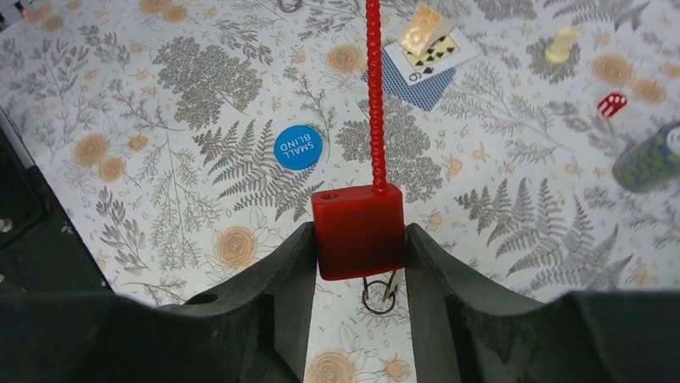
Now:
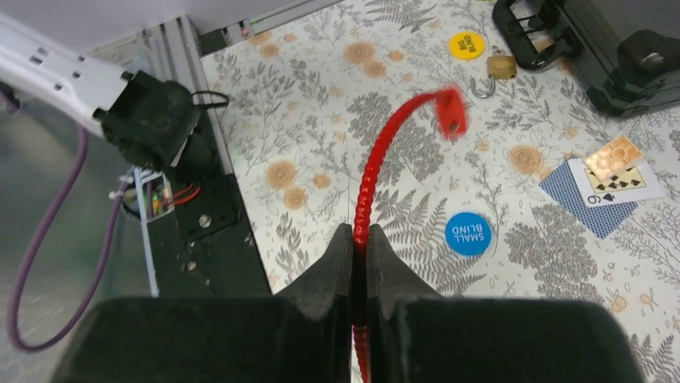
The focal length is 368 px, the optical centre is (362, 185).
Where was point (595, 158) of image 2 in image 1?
[408, 36]
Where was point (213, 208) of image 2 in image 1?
[13, 209]
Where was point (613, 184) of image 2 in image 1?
[430, 57]
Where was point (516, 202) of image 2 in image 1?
[341, 102]
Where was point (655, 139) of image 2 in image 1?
[462, 5]
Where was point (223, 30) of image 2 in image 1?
[0, 16]
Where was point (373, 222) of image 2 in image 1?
[200, 167]
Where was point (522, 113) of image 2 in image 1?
[334, 15]
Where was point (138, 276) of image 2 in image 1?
out of view
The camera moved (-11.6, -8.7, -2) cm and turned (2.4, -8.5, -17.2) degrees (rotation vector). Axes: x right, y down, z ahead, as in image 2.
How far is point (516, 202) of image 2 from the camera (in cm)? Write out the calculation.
Same point in image 1: (341, 102)
Lens distortion: small
Corrected for the turn = (341, 102) rotated by (-2.4, 8.5, 17.2) degrees = (418, 123)
Shift in x = 418 - 516 = -98 px
Pixels from centre = 418 - 362 = 56 px
Depth = (focal length * move right - pixels from centre * move ahead) / shift = (368 * (-11.6) - 56 * (-2)) / (-98) = (-4268.8 - (-112)) / (-98) = -4156.8 / (-98) = 42.4 cm
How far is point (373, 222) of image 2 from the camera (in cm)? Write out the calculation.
Same point in image 1: (200, 167)
Lens distortion: small
Corrected for the turn = (200, 167) rotated by (-2.4, 8.5, 17.2) degrees = (271, 146)
Shift in x = 271 - 373 = -102 px
Pixels from centre = 271 - 362 = -91 px
Depth = (focal length * move right - pixels from centre * move ahead) / shift = (368 * (-11.6) - (-91) * (-2)) / (-102) = (-4268.8 - 182) / (-102) = -4450.8 / (-102) = 43.6 cm
